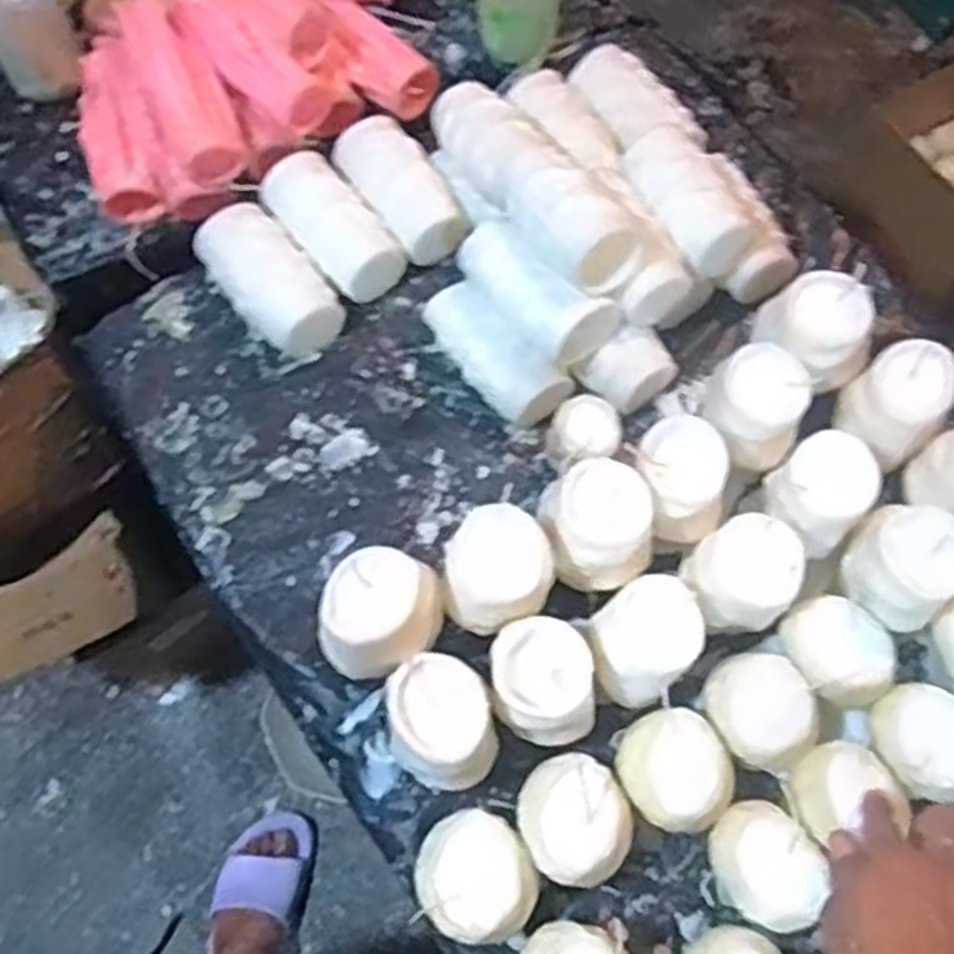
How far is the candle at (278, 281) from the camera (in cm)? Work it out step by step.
Endpoints: (213, 214), (323, 349)
True size ≈ 13.7 cm
Size in pixels = √((323 - 213)² + (349 - 214)²) = 174 px
Focal length ≈ 960 px
Depth = focal length × true size / size in pixels = 960 × 13.7 / 174 = 75.6 cm
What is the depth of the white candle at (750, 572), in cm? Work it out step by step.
Endpoints: (680, 570), (806, 570)
True size ≈ 8.4 cm
Size in pixels = 806 - 680 = 126 px
Depth = focal length × true size / size in pixels = 960 × 8.4 / 126 = 64.0 cm
